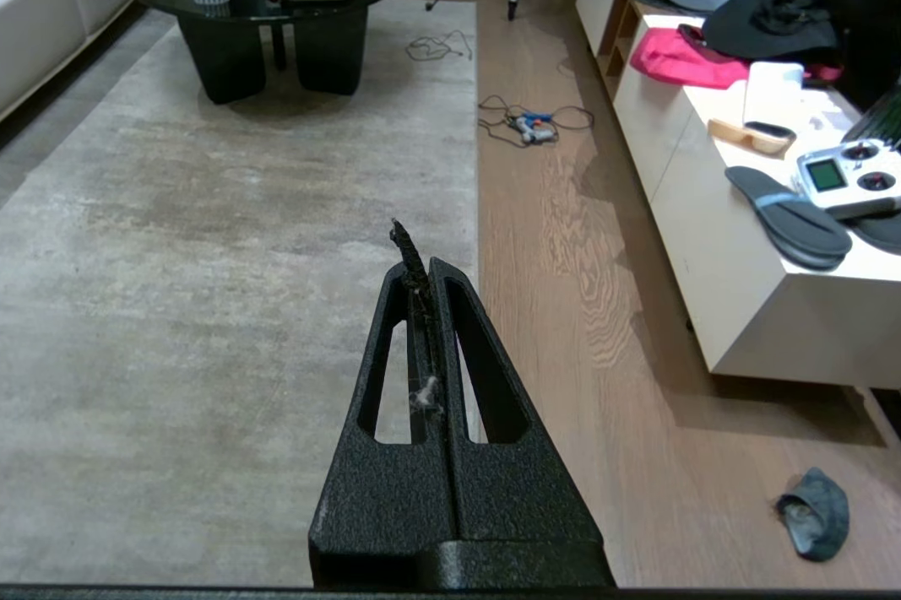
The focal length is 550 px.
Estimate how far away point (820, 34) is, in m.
1.339
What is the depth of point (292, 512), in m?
1.039
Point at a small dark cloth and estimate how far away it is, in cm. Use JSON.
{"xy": [814, 508], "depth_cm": 98.9}
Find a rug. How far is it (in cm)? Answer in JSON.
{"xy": [109, 375], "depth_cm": 123.8}
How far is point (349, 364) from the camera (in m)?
1.268
